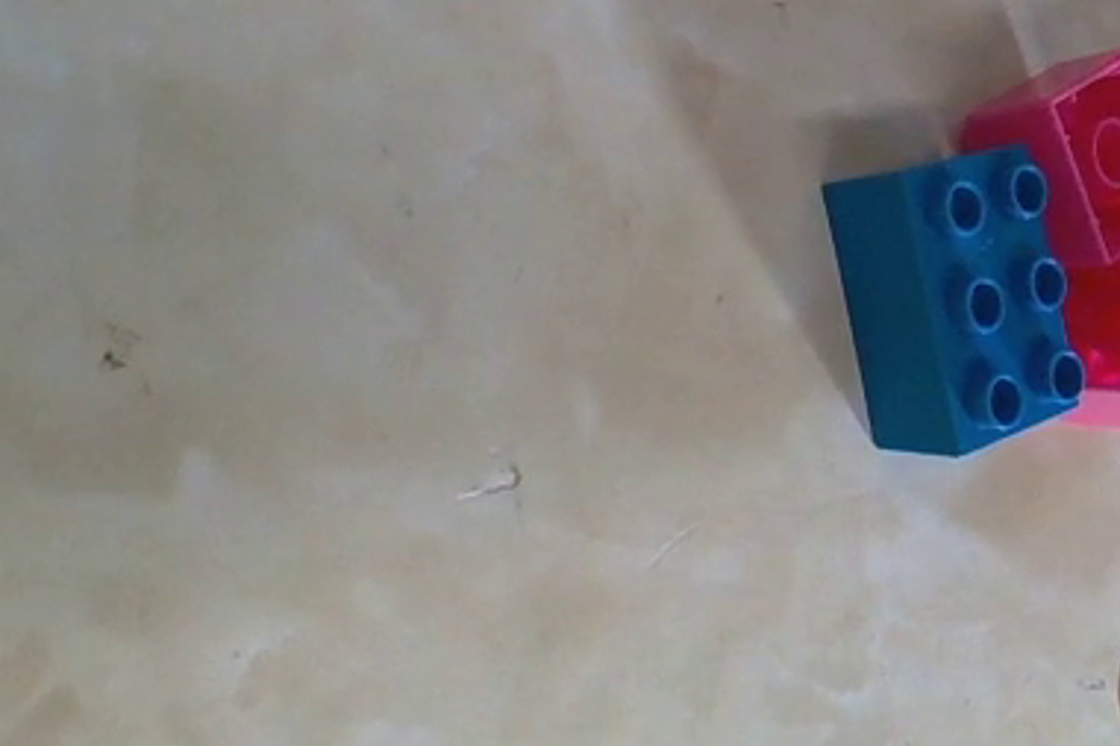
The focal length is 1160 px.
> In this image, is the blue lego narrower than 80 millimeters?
Yep
